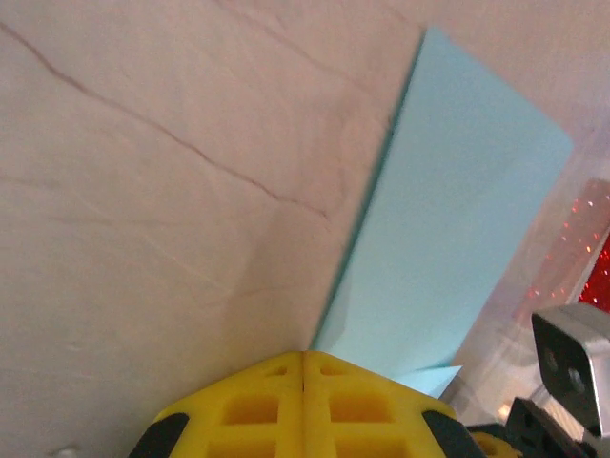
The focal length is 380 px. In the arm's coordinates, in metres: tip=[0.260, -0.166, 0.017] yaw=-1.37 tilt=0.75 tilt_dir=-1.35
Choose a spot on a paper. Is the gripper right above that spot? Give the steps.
Paper: pixel (457, 219)
Going straight down, the gripper lands at: (295, 365)
Gap right in the picture ≈ 0.072 m
Gap up in the picture ≈ 0.020 m
Picture right, in the arm's axes = (cos(yaw), sin(yaw)) = (cos(-1.37), sin(-1.37)) = (0.199, -0.980)
Picture up, in the arm's axes = (-sin(yaw), cos(yaw)) = (0.980, 0.199)
Move = gap right × picture right + gap up × picture up = 0.072 × (0.199, -0.980) + 0.020 × (0.980, 0.199) = (0.034, -0.067) m
Goal = tip + move = (0.260, -0.166) + (0.034, -0.067) = (0.294, -0.233) m
Distance to move = √(0.034² + (-0.067)²) = 0.075 m
Lined up (within 0.02 m)? 0.075 ≥ 0.02, so no
